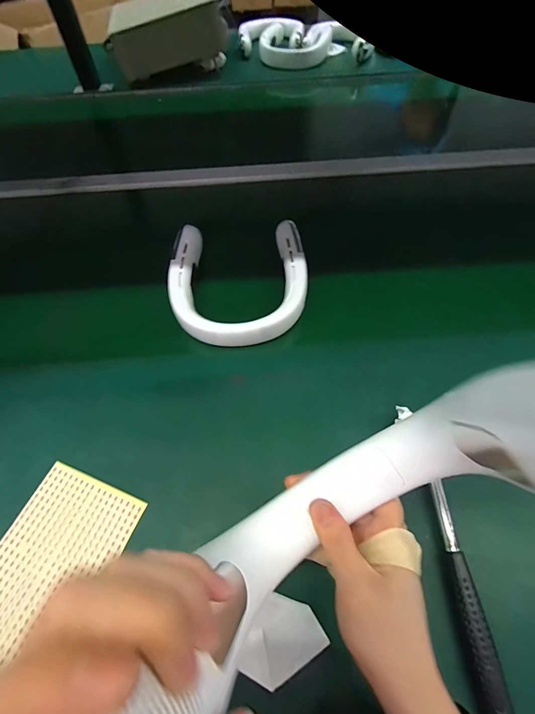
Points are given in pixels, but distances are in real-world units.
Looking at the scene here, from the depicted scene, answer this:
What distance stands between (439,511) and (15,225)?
3.044ft

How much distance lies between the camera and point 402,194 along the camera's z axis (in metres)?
1.143

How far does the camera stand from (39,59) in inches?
43.60

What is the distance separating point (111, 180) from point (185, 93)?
39.9cm

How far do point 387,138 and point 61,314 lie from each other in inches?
61.60

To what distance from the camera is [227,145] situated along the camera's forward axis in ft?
3.464

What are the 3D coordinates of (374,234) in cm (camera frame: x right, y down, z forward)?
(39.3, -45.1, 126.2)

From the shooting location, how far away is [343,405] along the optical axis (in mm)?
395

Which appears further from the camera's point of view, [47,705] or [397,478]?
[397,478]

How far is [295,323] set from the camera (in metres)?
0.471

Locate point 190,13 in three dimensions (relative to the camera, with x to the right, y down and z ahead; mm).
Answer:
(-184, -816, 813)

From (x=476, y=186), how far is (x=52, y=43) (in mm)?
1428

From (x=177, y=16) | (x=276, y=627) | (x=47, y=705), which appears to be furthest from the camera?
(x=177, y=16)

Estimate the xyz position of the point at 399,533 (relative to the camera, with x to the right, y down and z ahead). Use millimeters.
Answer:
(84, 112, 218)

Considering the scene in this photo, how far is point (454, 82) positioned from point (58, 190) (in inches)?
45.99

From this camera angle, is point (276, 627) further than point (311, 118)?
No

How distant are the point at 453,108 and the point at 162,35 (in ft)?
2.922

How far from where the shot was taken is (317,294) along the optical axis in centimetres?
49.6

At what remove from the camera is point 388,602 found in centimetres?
20.0

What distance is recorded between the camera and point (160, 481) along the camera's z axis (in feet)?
1.293

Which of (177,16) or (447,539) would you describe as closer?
(447,539)

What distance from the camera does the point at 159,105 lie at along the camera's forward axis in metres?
0.880

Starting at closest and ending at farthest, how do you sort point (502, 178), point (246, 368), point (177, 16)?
point (246, 368) → point (177, 16) → point (502, 178)
